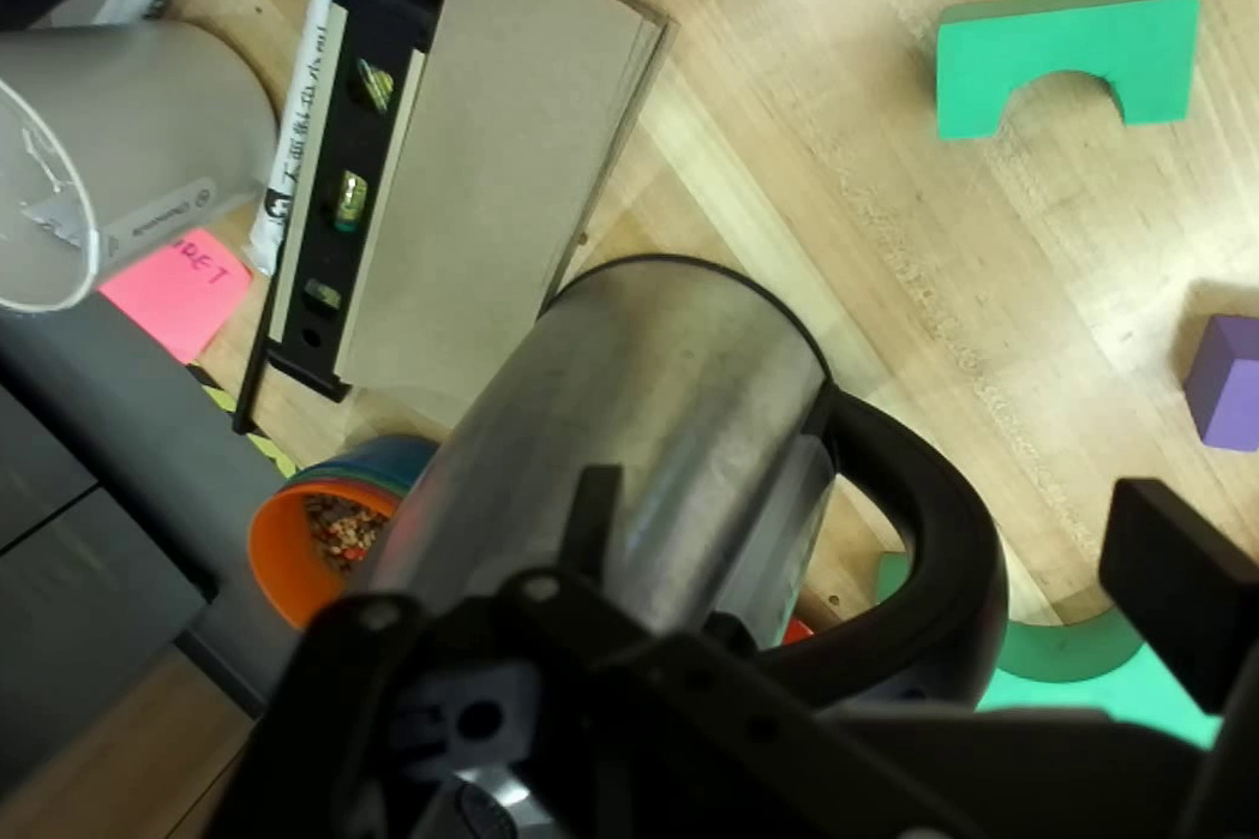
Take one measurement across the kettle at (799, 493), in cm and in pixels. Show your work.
True span ≈ 18.8 cm
Endpoints: (468, 412), (998, 542)
Span in the image = sqrt((998 - 468)^2 + (542 - 412)^2) = 546 px
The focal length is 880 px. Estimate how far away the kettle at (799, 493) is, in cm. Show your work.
Depth = focal length * true span / span in the image = 880 * 18.8 / 546 = 30.3 cm
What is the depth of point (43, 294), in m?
0.348
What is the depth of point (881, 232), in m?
0.356
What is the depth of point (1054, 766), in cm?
8.8
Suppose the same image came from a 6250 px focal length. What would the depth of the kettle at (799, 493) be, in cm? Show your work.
Depth = focal length * true span / span in the image = 6250 * 18.8 / 546 = 215.2 cm
